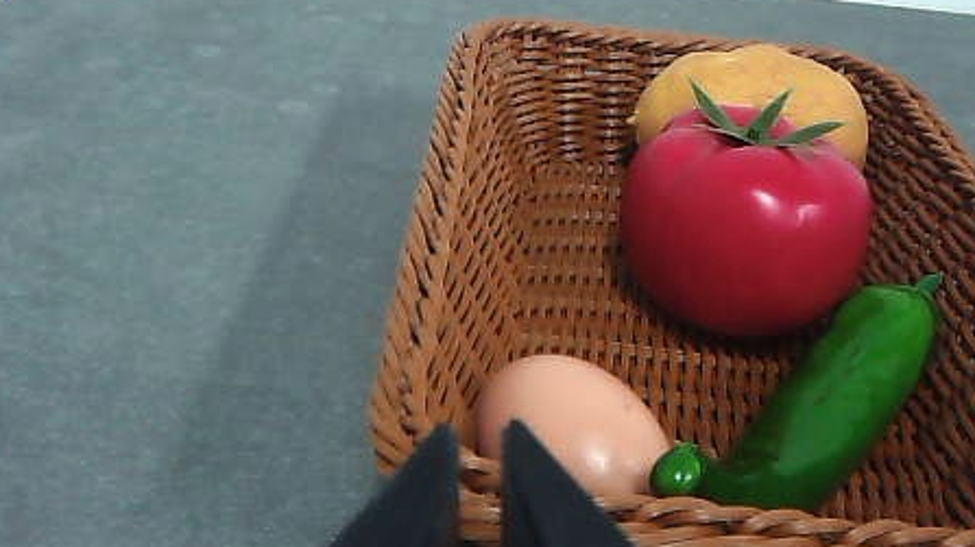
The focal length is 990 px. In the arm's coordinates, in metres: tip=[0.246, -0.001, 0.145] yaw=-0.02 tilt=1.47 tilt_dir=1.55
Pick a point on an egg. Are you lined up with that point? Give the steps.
Egg: at (570, 419)
Going straight down, the gripper lands: below the image
Offset right in the image ≈ 0.026 m
Offset up in the image ≈ 0.102 m
Image right, in the arm's axes = (cos(yaw), sin(yaw)) = (cos(-0.02), sin(-0.02)) = (1.000, -0.020)
Image up, in the arm's axes = (-sin(yaw), cos(yaw)) = (0.020, 1.000)
Move = offset right · image right + offset up · image up = 0.026 · (1.000, -0.020) + 0.102 · (0.020, 1.000) = (0.028, 0.101) m
Goal = tip + move = (0.246, -0.001) + (0.028, 0.101) = (0.274, 0.100) m
Distance to move = √(0.028² + 0.101²) = 0.105 m
Lined up (within 0.02 m)? 0.105 ≥ 0.02, so no
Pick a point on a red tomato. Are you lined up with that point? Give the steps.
Red tomato: at (747, 223)
Going straight down, the gripper lands: below the image
Offset right in the image ≈ 0.085 m
Offset up in the image ≈ 0.180 m
Image right, in the arm's axes = (cos(yaw), sin(yaw)) = (cos(-0.02), sin(-0.02)) = (1.000, -0.020)
Image up, in the arm's axes = (-sin(yaw), cos(yaw)) = (0.020, 1.000)
Move = offset right · image right + offset up · image up = 0.085 · (1.000, -0.020) + 0.180 · (0.020, 1.000) = (0.089, 0.178) m
Goal = tip + move = (0.246, -0.001) + (0.089, 0.178) = (0.335, 0.177) m
Distance to move = √(0.089² + 0.178²) = 0.199 m
Lined up (within 0.02 m)? 0.199 ≥ 0.02, so no
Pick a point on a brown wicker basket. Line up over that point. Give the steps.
Brown wicker basket: at (496, 214)
Going straight down, the gripper lands: below the image
Offset right in the image ≈ 0.009 m
Offset up in the image ≈ 0.217 m
Image right, in the arm's axes = (cos(yaw), sin(yaw)) = (cos(-0.02), sin(-0.02)) = (1.000, -0.020)
Image up, in the arm's axes = (-sin(yaw), cos(yaw)) = (0.020, 1.000)
Move = offset right · image right + offset up · image up = 0.009 · (1.000, -0.020) + 0.217 · (0.020, 1.000) = (0.013, 0.217) m
Goal = tip + move = (0.246, -0.001) + (0.013, 0.217) = (0.259, 0.216) m
Distance to move = √(0.013² + 0.217²) = 0.217 m
Lined up already (within 0.02 m)? 0.217 ≥ 0.02, so no
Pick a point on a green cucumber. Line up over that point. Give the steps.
Green cucumber: at (832, 391)
Going straight down, the gripper lands: below the image
Offset right in the image ≈ 0.104 m
Offset up in the image ≈ 0.134 m
Image right, in the arm's axes = (cos(yaw), sin(yaw)) = (cos(-0.02), sin(-0.02)) = (1.000, -0.020)
Image up, in the arm's axes = (-sin(yaw), cos(yaw)) = (0.020, 1.000)
Move = offset right · image right + offset up · image up = 0.104 · (1.000, -0.020) + 0.134 · (0.020, 1.000) = (0.107, 0.132) m
Goal = tip + move = (0.246, -0.001) + (0.107, 0.132) = (0.353, 0.131) m
Distance to move = √(0.107² + 0.132²) = 0.170 m
Lined up already (within 0.02 m)? 0.170 ≥ 0.02, so no
